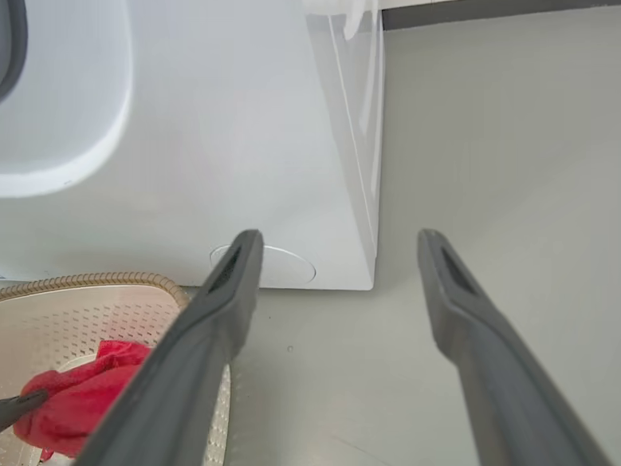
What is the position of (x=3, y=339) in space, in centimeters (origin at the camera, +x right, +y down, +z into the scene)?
(-34.0, 11.8, 44.8)

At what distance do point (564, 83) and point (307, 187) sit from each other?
0.53 meters

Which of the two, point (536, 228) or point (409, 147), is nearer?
point (536, 228)

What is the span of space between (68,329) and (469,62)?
71.7cm

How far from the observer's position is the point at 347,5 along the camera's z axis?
0.31 metres

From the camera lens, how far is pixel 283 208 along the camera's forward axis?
32.3 centimetres

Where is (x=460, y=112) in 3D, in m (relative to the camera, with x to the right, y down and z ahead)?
(0.236, -0.192, 0.604)

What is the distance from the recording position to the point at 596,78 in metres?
0.57

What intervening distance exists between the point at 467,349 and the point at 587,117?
0.62 m

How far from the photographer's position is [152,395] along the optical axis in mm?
67

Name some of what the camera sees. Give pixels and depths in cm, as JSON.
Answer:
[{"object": "washing machine", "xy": [225, 95], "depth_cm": 22.9}]

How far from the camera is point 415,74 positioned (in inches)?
26.70

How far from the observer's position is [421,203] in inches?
20.91

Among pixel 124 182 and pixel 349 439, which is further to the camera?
pixel 349 439

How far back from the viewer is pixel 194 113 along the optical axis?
0.802 ft

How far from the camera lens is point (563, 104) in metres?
0.56

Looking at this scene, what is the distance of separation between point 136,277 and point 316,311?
20.7cm

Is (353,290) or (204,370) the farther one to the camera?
(353,290)
